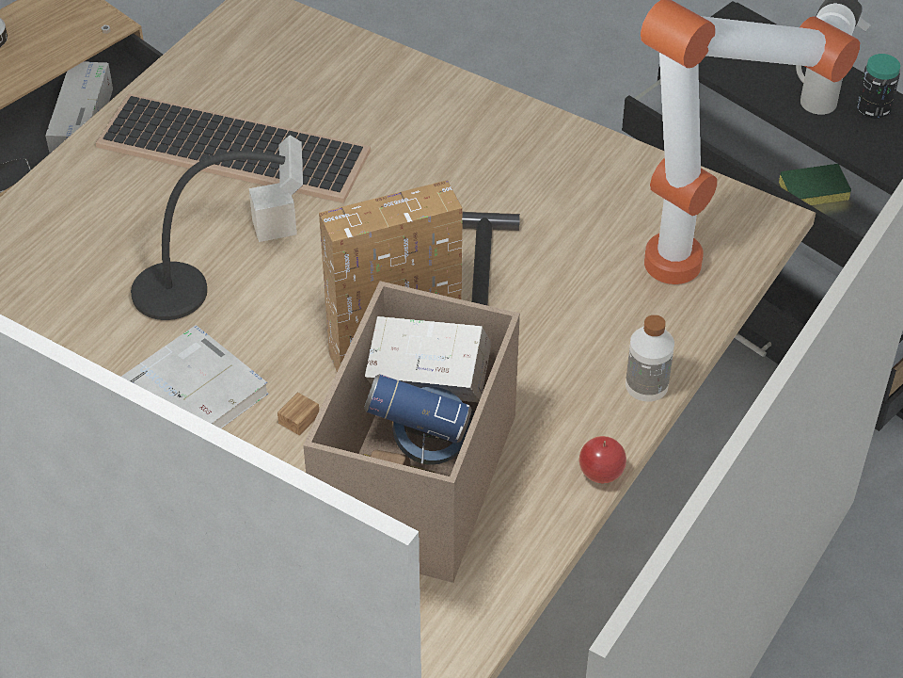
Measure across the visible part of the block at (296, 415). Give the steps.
Physical span ≈ 5.4 cm
Edge pixels: (285, 427), (312, 400)
Apparent span = √((312 − 285)² + (427 − 400)²) = 38 px
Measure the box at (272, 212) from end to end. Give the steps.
Physical span ≈ 8.4 cm
Edge pixels: (268, 185), (277, 237)
Apparent span = √((277 − 268)² + (237 − 185)²) = 53 px
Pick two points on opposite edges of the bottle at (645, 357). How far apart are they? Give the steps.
Physical span ≈ 6.1 cm
Edge pixels: (628, 355), (671, 360)
Apparent span = √((671 − 628)² + (360 − 355)²) = 43 px
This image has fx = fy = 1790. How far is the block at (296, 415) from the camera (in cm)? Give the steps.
Distance from the camera = focal length × physical span / apparent span = 1790 × 5.4 / 38 = 254.4 cm
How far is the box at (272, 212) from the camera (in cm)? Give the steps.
Distance from the camera = focal length × physical span / apparent span = 1790 × 8.4 / 53 = 283.7 cm
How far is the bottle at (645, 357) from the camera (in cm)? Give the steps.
Distance from the camera = focal length × physical span / apparent span = 1790 × 6.1 / 43 = 253.9 cm
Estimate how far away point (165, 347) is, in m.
2.631
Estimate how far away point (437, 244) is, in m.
2.480
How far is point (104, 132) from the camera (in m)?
2.962
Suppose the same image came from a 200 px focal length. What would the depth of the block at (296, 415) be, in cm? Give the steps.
Distance from the camera = focal length × physical span / apparent span = 200 × 5.4 / 38 = 28.4 cm
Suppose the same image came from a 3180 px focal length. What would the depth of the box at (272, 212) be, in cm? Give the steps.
Distance from the camera = focal length × physical span / apparent span = 3180 × 8.4 / 53 = 504.0 cm
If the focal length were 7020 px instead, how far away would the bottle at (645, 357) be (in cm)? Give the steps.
Distance from the camera = focal length × physical span / apparent span = 7020 × 6.1 / 43 = 995.9 cm
